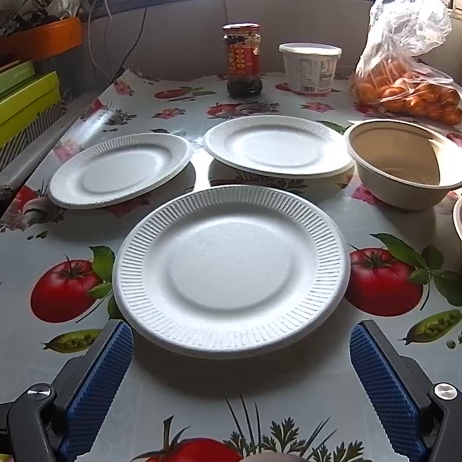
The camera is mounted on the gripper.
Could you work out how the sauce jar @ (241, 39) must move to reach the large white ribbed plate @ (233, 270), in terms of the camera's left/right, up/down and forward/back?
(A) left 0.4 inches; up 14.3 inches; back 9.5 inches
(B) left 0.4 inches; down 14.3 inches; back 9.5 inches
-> (B) left 0.4 inches; down 14.3 inches; back 9.5 inches
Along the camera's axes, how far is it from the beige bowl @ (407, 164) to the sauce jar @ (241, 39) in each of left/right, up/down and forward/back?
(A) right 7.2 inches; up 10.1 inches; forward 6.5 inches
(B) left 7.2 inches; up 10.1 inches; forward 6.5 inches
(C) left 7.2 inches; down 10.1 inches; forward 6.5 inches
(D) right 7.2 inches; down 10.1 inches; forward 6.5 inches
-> (B) left 7.2 inches; up 10.1 inches; forward 6.5 inches
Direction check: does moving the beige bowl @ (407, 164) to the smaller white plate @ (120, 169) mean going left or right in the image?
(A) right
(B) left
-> (B) left
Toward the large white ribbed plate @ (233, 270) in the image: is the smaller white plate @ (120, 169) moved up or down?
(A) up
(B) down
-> (B) down
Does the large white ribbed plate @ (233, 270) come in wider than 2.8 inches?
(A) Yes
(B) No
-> (A) Yes
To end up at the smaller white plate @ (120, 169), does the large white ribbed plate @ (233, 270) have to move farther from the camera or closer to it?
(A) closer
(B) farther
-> (B) farther
